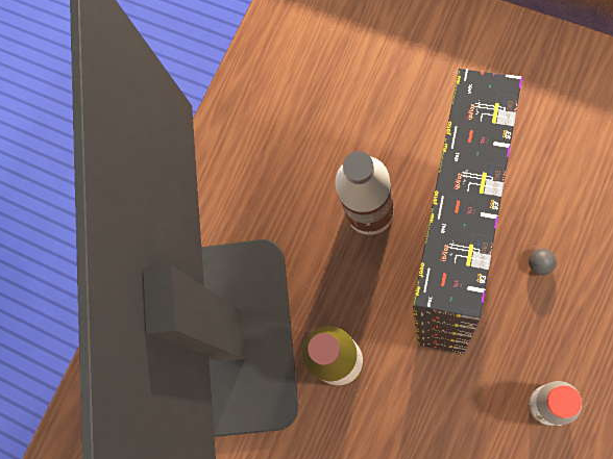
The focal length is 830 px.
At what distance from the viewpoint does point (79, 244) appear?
1.906 feet

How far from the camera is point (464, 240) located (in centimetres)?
64.4

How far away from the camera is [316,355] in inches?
31.04

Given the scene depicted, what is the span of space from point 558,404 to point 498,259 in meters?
0.200

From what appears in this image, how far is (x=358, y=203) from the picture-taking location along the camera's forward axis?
2.758ft

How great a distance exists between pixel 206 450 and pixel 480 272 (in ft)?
1.159

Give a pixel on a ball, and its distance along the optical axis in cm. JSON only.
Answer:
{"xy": [542, 261], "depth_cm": 89.6}

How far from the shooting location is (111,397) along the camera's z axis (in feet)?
1.931

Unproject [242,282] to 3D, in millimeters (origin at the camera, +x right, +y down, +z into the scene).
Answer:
(-75, 62, 958)

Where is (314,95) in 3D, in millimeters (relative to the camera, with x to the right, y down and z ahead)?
(10, -165, 1012)

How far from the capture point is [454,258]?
642 mm

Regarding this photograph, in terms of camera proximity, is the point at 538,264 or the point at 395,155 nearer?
the point at 538,264

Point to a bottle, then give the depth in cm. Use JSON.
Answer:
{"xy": [333, 356], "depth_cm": 78.6}

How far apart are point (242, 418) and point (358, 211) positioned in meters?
0.269

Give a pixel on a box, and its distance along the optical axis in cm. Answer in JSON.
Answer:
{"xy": [465, 209], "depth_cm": 64.9}

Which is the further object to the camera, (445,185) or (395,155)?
(395,155)

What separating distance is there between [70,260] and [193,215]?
3.848 feet

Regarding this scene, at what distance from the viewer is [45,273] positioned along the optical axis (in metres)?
1.976

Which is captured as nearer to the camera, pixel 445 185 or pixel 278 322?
pixel 445 185

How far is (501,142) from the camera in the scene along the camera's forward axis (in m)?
0.658
